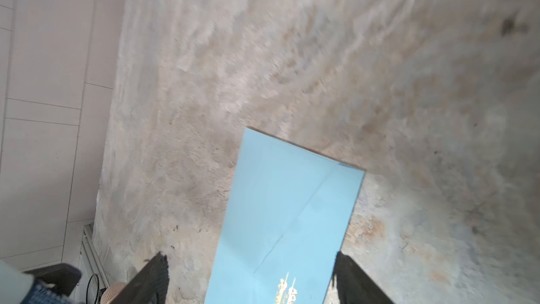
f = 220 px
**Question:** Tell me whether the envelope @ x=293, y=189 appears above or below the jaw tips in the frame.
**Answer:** above

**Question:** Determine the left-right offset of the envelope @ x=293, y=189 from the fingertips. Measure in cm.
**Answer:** right: 3.6 centimetres

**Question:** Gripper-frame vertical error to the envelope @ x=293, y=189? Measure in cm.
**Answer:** down: 2.5 centimetres

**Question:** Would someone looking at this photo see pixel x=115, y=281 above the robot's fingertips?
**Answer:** no

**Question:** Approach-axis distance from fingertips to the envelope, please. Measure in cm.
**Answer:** 8.0 centimetres

